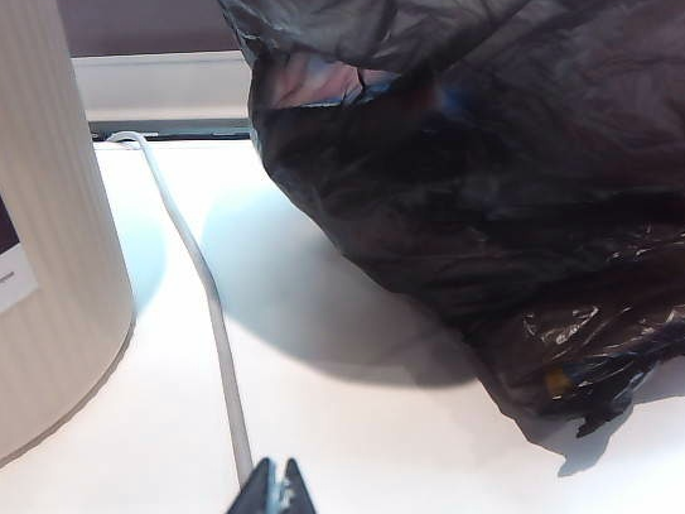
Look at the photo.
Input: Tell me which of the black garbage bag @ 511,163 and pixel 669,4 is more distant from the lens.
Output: The farther one is the black garbage bag @ 511,163.
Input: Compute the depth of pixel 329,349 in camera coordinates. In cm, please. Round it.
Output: Somewhere near 30 centimeters.
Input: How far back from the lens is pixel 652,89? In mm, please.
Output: Roughly 186 millimeters from the viewpoint.
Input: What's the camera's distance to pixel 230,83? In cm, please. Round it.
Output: Pixel 230,83 sits about 58 centimeters away.
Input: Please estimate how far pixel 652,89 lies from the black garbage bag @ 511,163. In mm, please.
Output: About 52 millimeters.
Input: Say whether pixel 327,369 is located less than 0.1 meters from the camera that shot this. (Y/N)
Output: N
